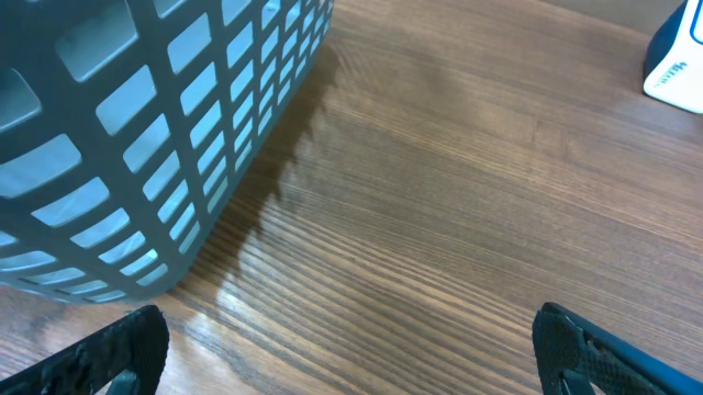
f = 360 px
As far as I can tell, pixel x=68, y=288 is 16.6cm from the camera.
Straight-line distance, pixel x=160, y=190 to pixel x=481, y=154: 29.4cm.
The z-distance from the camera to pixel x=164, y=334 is 9.3cm.
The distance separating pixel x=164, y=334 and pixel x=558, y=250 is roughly 31.0cm.
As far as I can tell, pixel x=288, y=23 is 23.1cm from the camera.
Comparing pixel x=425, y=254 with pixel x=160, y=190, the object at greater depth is pixel x=425, y=254.
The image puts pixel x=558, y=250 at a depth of 30.4cm.
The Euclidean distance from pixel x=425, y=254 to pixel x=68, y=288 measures 22.8cm.
